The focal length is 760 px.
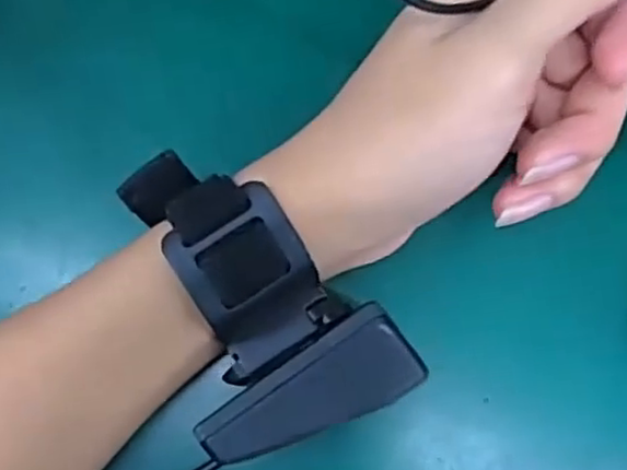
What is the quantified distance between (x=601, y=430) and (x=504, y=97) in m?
0.152

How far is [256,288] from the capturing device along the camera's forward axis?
21.4cm

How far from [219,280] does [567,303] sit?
151 mm

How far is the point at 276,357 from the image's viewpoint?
0.759 feet

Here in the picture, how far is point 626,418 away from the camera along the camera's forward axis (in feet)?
0.963

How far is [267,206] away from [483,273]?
118mm

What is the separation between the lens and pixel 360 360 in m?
0.231

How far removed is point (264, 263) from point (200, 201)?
0.026 metres

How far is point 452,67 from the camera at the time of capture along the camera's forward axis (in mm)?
206

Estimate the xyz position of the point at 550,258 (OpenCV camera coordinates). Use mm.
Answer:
(88, 10, 298)

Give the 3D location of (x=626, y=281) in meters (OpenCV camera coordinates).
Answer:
(0.113, 0.018, 0.293)

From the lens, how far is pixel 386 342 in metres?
0.230

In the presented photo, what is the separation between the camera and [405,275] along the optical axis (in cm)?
30.0

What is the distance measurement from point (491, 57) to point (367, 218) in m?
0.052

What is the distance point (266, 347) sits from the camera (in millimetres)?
231

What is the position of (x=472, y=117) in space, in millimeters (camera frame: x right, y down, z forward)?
(40, -29, 207)

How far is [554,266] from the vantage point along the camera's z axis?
0.298 m
